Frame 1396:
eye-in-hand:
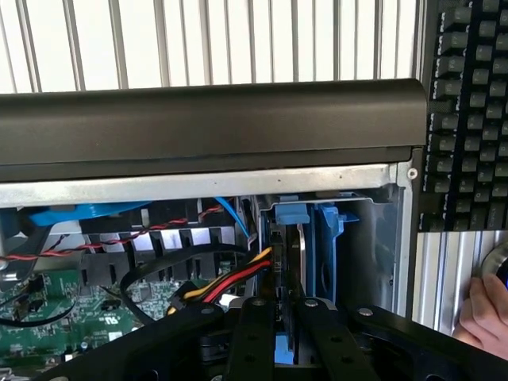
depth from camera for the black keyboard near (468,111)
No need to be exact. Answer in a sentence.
In camera coordinates, the black keyboard near (468,111) has a depth of 28 cm.
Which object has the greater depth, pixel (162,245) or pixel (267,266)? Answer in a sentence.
Of the pair pixel (162,245) and pixel (267,266), the one farther out is pixel (162,245).
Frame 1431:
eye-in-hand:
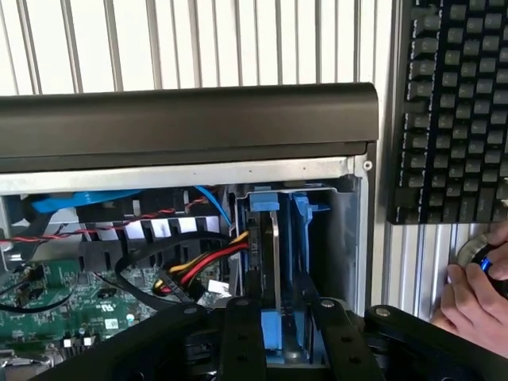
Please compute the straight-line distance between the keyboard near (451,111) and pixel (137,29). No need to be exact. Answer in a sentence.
The estimated distance from pixel (137,29) to the keyboard near (451,111) is 32 cm.
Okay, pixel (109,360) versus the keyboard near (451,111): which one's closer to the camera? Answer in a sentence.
Between pixel (109,360) and the keyboard near (451,111), the one more in the foreground is pixel (109,360).
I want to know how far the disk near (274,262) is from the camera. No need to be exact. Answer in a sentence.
Relative to the camera, the disk near (274,262) sits at a depth of 19 cm.
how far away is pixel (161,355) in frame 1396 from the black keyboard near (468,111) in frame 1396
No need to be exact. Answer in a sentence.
The actual distance between the black keyboard near (468,111) in frame 1396 and pixel (161,355) in frame 1396 is close to 32 cm.
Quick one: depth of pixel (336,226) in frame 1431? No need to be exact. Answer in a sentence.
From where the picture was taken, pixel (336,226) in frame 1431 is about 22 cm away.
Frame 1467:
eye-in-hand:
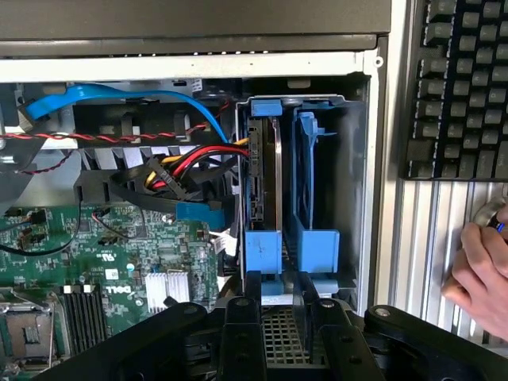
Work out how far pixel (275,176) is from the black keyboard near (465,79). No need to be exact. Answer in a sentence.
The 3D distance between pixel (275,176) and the black keyboard near (465,79) comes to 23 cm.
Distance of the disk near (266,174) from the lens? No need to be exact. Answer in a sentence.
By my estimate, the disk near (266,174) is 18 cm from the camera.
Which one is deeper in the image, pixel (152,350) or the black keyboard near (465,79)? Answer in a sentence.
From the camera's viewpoint, the farther of the black keyboard near (465,79) and pixel (152,350) is the black keyboard near (465,79).
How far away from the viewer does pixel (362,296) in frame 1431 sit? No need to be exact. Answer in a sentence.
The camera is separated from pixel (362,296) in frame 1431 by 18 cm.
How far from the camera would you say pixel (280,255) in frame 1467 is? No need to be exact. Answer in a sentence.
By my estimate, pixel (280,255) in frame 1467 is 19 cm from the camera.
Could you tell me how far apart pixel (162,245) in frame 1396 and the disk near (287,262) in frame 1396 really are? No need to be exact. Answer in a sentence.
The direct distance between pixel (162,245) in frame 1396 and the disk near (287,262) in frame 1396 works out to 10 cm.
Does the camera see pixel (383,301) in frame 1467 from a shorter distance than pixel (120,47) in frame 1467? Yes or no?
no
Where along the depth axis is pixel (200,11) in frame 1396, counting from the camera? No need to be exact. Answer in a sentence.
The estimated depth of pixel (200,11) in frame 1396 from the camera is 29 cm.
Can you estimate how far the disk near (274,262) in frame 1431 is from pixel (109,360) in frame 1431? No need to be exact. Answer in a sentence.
A straight line from pixel (109,360) in frame 1431 to the disk near (274,262) in frame 1431 would be 13 cm long.
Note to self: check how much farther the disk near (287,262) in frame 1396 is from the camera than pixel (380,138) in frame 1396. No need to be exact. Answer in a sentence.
The distance from the camera to the disk near (287,262) in frame 1396 exceeds that to pixel (380,138) in frame 1396 by 3 cm.
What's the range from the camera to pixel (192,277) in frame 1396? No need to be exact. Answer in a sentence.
The camera is separated from pixel (192,277) in frame 1396 by 23 cm.
